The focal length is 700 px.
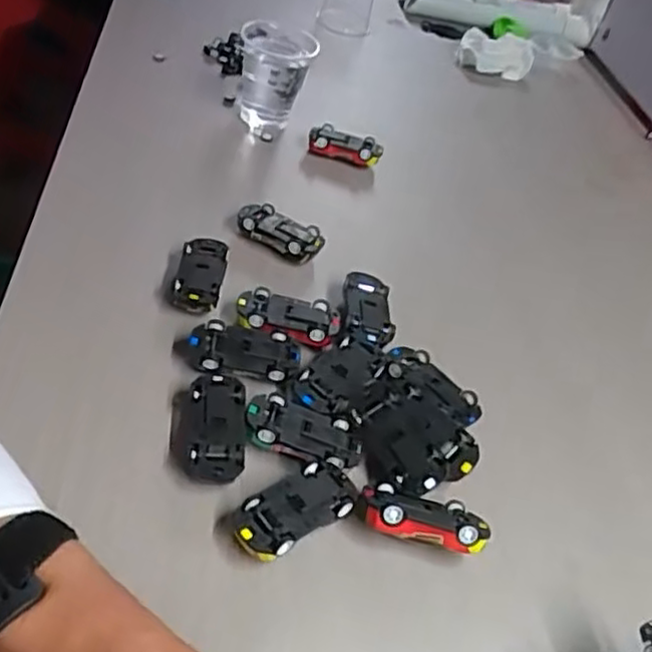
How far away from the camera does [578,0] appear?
905mm

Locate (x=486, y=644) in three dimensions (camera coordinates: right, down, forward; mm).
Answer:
(75, 150, 341)

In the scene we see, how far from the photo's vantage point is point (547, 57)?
33.67 inches

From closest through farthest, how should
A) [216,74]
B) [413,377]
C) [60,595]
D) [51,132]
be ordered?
[60,595] < [413,377] < [216,74] < [51,132]

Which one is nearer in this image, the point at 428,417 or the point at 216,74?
the point at 428,417

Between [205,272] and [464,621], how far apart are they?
24.5 centimetres

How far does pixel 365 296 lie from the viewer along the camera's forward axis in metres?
0.466

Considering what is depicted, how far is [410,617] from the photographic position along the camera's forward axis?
0.339 metres

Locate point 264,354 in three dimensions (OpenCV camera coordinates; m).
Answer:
(-0.036, 0.017, 0.407)

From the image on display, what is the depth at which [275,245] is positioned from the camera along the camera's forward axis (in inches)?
19.43

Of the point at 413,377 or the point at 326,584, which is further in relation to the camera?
the point at 413,377

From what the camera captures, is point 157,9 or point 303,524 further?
point 157,9

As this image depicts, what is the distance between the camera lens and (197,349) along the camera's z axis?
0.407 m

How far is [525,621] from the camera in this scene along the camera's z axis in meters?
0.355

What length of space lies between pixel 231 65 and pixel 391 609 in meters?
0.528

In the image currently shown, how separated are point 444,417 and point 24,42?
1323 millimetres

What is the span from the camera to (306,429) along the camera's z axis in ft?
1.241

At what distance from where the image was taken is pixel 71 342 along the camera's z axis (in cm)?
41.1

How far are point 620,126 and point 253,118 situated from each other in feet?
1.335

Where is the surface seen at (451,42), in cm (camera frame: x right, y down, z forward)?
(14.5, -33.0, 82.8)

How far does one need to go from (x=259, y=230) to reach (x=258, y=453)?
17.8 centimetres

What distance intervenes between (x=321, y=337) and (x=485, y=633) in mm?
182

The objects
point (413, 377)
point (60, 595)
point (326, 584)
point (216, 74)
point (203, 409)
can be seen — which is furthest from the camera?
point (216, 74)
